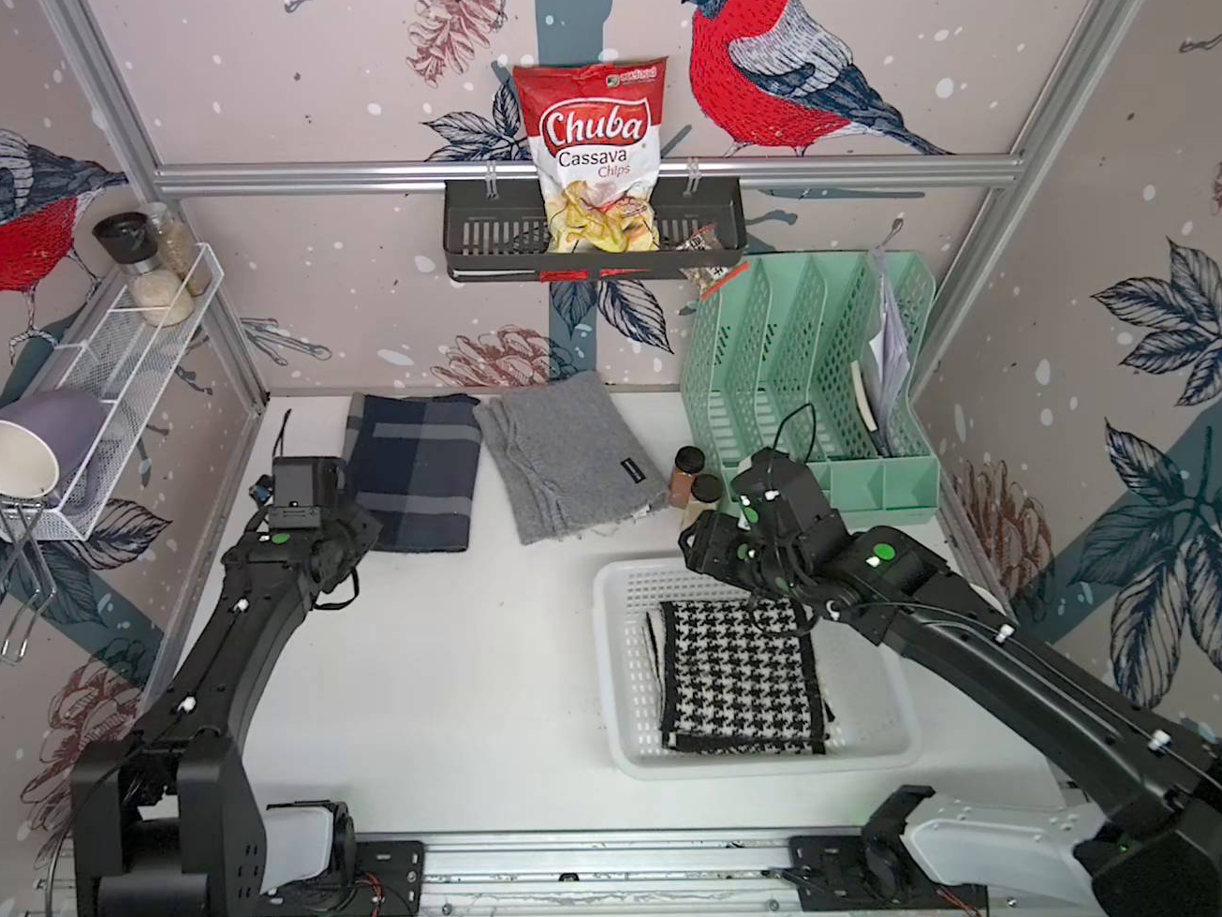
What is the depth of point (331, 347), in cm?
122.9
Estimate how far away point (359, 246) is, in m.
1.08
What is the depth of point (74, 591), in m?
0.83
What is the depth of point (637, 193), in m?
0.88
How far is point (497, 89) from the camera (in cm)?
90.1
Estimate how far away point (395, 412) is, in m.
1.18
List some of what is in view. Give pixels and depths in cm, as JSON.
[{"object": "grey folded scarf", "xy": [565, 456], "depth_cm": 108.8}, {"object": "black white houndstooth scarf", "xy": [740, 675], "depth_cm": 83.2}, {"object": "beige spice jar", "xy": [704, 494], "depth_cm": 97.0}, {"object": "orange spice jar", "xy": [688, 462], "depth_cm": 100.7}, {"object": "white plastic basket", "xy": [865, 739], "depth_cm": 82.7}, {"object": "red cassava chips bag", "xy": [594, 127], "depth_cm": 81.8}]
